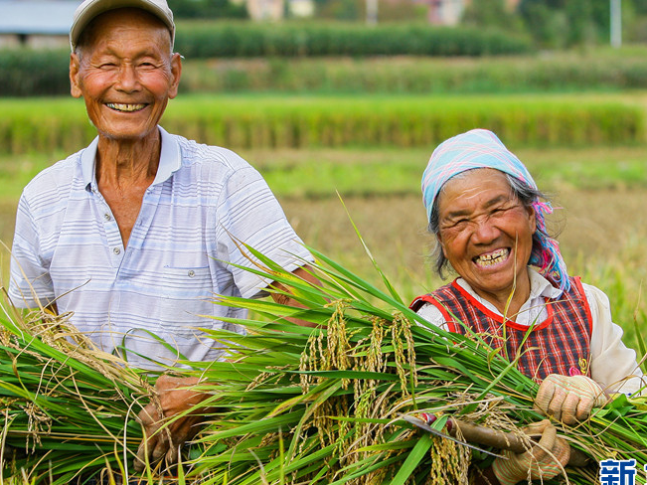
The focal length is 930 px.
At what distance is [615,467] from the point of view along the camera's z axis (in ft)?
6.11

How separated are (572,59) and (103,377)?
33.1 m

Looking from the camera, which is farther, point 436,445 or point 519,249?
point 519,249

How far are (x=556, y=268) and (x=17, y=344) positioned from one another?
127 cm

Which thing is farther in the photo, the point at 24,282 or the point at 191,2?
the point at 191,2

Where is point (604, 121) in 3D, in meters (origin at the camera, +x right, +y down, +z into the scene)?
(5.41, -2.32, 17.98)

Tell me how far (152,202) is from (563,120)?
16.6 meters

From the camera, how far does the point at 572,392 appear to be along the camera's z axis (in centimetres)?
186

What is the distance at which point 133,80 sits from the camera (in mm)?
2231

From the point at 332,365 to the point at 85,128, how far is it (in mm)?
16171

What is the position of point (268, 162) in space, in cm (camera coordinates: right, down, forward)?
(-85, -124, 1443)

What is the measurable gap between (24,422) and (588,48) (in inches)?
1646

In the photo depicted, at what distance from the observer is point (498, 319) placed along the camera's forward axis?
2.12 meters

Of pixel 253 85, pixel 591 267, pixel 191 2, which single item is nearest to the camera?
pixel 591 267

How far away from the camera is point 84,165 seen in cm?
228

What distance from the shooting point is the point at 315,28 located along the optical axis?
37125 millimetres

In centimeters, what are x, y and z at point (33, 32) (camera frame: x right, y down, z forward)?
(-1199, -868, 3821)

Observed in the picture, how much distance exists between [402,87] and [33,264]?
2837 cm

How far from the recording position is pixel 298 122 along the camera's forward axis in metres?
17.5

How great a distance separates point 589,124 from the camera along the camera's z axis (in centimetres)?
1799

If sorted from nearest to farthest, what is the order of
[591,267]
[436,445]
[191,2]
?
[436,445]
[591,267]
[191,2]

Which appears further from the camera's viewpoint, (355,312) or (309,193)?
(309,193)

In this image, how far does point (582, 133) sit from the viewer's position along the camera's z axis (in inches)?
709
